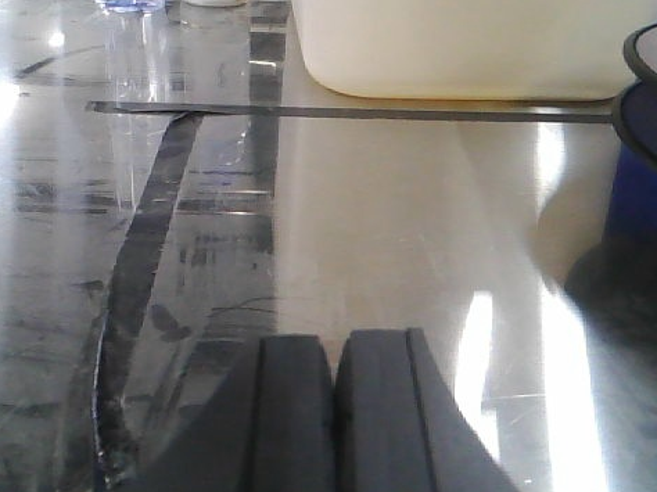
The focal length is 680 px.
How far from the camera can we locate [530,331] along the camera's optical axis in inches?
9.39

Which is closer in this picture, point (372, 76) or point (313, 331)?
point (313, 331)

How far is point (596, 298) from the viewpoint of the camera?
0.26 meters

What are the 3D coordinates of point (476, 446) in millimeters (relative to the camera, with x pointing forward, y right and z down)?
(82, 17, 24)

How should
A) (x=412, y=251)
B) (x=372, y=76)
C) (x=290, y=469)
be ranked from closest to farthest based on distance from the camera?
(x=290, y=469) → (x=412, y=251) → (x=372, y=76)

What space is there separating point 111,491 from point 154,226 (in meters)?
0.13

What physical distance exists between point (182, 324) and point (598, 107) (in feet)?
1.02

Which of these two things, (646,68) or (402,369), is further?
(646,68)

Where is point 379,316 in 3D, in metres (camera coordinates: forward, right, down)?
(0.241, 0.018, 0.025)

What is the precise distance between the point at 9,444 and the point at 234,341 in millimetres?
70

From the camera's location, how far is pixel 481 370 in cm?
22.2

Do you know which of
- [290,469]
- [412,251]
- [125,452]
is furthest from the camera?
[412,251]

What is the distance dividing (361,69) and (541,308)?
0.20 metres

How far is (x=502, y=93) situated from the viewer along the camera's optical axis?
41.7 centimetres

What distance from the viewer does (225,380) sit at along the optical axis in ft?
0.31

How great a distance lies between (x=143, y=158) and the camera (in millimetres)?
335

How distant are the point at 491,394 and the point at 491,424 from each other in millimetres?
12

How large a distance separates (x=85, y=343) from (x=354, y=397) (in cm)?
15.6

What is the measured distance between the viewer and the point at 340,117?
1.281ft

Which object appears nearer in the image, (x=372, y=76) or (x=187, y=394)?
(x=187, y=394)

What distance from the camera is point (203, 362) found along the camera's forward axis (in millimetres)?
218

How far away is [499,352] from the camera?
0.23 meters

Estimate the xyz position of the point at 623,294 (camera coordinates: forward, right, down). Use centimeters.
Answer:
(26.1, 11.1, 1.8)
